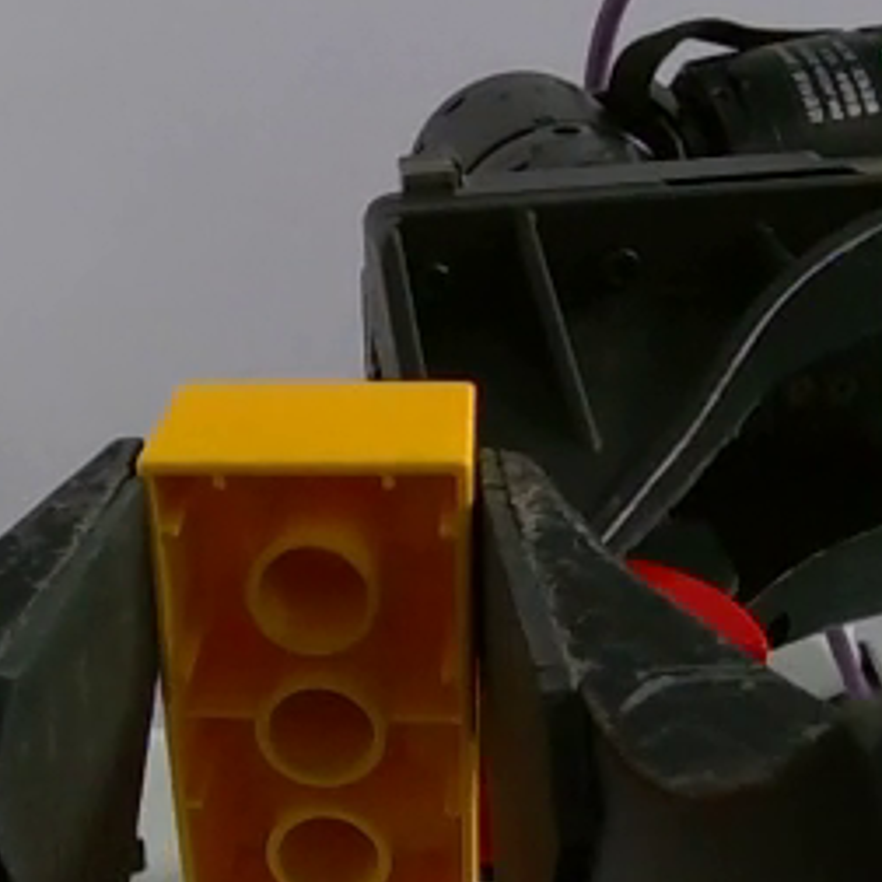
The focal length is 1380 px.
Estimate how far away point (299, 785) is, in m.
0.14
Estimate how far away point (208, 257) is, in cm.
80.8
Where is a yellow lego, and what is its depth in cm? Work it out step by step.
Position in the image: (313, 677)
Edge pixels: (166, 687), (470, 682)
Size in the image = √((470 - 166)² + (687 - 682)²) = 304 px
Physical size ≈ 3.0 cm
Depth = focal length · physical size / size in the image = 1380 · 3.0 / 304 = 13.6 cm
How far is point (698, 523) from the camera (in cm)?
23.4
